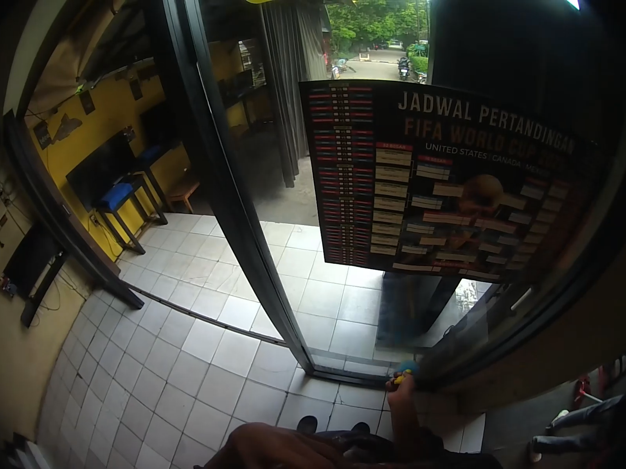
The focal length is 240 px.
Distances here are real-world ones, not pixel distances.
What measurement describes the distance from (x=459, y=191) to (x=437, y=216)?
2.13 inches

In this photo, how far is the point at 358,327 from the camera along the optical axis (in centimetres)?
161.7

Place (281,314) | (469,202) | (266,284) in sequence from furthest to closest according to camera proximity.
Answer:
1. (281,314)
2. (266,284)
3. (469,202)

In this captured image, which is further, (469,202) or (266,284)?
(266,284)

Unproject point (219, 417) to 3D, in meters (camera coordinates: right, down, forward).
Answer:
(-0.592, 1.179, 1.130)

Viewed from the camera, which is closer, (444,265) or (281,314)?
(444,265)

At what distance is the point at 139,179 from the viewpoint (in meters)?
2.410

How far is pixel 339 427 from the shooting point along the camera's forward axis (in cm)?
108.9

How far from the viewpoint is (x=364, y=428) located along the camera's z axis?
103.9 centimetres

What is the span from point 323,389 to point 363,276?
100.4 cm

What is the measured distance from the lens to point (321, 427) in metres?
1.098

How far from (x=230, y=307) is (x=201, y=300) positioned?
0.287 meters

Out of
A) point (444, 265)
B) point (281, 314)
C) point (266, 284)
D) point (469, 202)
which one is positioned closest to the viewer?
point (469, 202)

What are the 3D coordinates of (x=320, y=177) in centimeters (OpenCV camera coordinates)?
(1.1, -8.1, 33.6)

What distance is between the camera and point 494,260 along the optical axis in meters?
0.347

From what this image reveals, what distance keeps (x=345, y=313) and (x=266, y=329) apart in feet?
1.973

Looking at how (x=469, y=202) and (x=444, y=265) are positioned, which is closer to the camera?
(x=469, y=202)

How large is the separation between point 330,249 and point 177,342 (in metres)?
1.768

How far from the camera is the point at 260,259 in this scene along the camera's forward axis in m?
0.527

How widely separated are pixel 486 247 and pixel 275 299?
53.9 centimetres

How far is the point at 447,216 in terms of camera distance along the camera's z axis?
320mm

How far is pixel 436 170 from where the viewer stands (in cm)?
27.5

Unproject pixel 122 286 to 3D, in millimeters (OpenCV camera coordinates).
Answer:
(-1885, 506, 1793)
